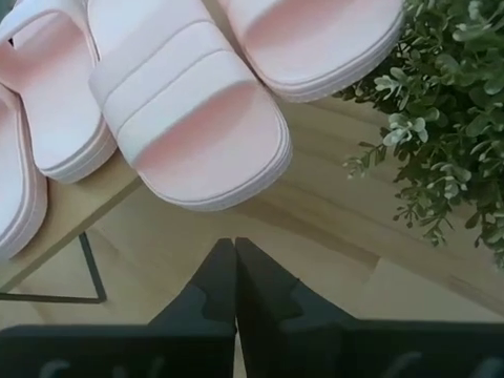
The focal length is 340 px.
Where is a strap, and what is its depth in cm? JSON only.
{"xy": [174, 66], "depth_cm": 19.8}
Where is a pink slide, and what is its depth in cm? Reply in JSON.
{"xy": [197, 125], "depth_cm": 19.8}
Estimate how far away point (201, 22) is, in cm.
19.7
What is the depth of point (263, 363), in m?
0.071
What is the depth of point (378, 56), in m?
0.174
